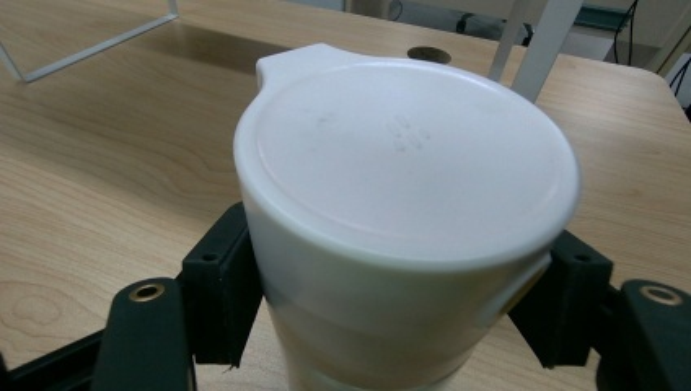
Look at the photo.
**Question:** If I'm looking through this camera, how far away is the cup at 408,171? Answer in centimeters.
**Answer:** 6.0 centimeters, roughly.

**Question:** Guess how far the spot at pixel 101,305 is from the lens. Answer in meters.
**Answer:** Approximately 0.214 meters.

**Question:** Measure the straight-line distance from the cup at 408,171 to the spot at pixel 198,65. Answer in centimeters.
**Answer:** Estimated: 44.3 centimeters.

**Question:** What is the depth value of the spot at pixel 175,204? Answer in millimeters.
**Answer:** Approximately 273 millimeters.

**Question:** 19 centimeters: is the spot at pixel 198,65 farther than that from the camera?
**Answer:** Yes.

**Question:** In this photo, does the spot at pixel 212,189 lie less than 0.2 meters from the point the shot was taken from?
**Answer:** No.

